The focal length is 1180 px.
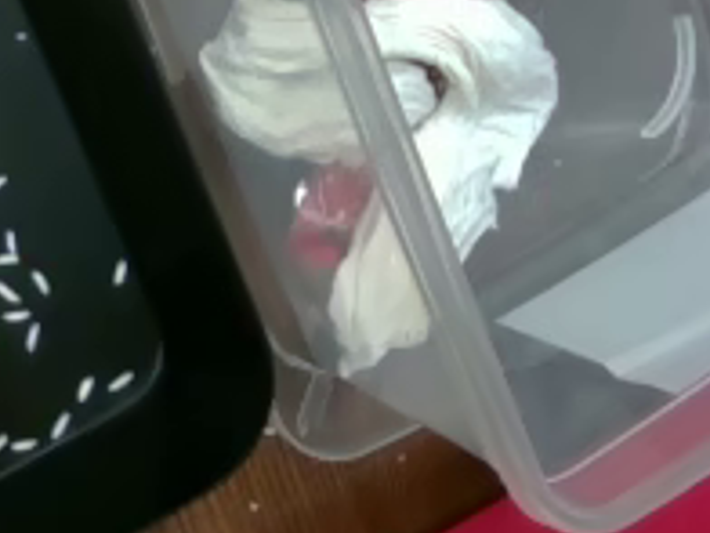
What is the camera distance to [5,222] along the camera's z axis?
10.37 inches

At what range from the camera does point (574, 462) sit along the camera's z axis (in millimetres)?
235

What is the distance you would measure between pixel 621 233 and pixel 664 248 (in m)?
0.02

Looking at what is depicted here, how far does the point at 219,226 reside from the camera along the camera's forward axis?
0.809 feet

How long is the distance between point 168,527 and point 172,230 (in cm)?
8.2

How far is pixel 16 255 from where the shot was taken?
26.6cm

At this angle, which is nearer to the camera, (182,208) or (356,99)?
(356,99)

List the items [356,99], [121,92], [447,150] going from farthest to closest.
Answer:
1. [447,150]
2. [121,92]
3. [356,99]

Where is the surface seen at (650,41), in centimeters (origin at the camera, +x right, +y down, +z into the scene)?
(8.6, -6.7, 35.6)

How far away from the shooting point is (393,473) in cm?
33.0

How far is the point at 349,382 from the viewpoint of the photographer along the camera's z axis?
30.0cm

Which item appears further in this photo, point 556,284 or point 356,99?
point 556,284

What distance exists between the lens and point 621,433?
0.795 ft

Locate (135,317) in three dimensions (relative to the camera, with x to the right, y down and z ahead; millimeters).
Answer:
(-54, 12, 283)

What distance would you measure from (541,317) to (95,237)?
111mm

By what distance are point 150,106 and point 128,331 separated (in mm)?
64

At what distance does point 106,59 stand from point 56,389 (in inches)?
3.18

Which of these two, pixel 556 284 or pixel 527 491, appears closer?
pixel 527 491

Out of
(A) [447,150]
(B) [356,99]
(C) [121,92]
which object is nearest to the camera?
(B) [356,99]

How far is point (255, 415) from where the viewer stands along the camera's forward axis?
256mm

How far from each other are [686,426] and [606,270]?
0.07 m

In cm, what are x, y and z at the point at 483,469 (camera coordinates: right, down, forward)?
(3.5, 5.7, 34.6)

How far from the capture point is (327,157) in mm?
279
